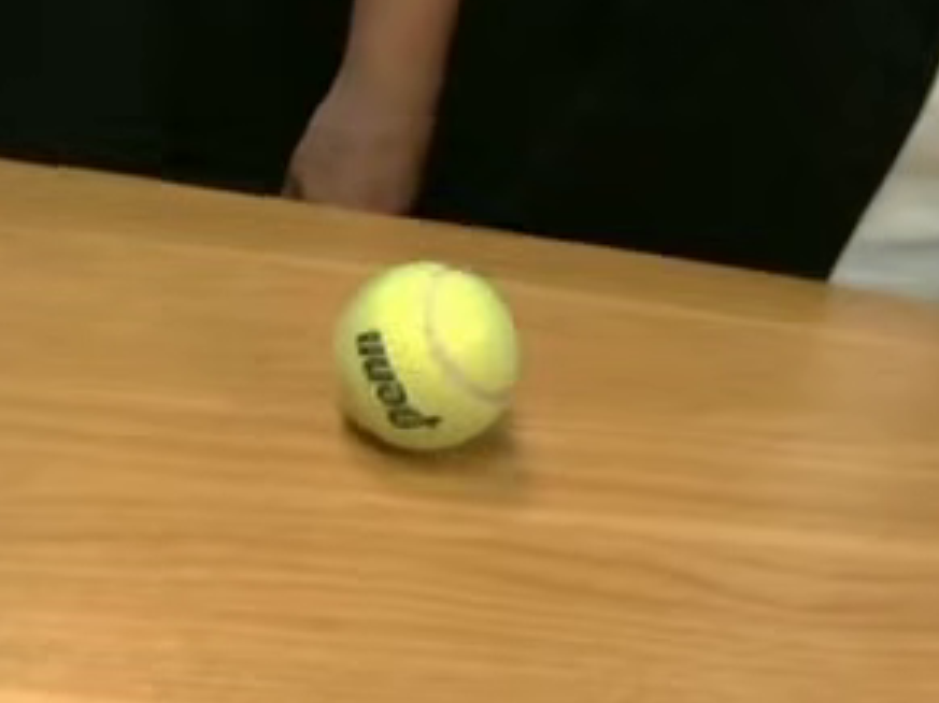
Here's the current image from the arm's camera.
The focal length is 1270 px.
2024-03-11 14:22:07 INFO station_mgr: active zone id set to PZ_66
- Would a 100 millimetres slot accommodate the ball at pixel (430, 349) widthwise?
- yes
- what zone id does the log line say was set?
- the zone id was set to PZ_66.
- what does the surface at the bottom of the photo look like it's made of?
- it looks like light brown wood.
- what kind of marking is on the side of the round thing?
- it has dark printed lettering on it.
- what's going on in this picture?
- a yellow tennis ball sits on a wooden table, with someone's arm and dark clothing behind it.
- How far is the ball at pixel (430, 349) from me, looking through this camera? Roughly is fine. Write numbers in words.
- four hundred twelve millimetres
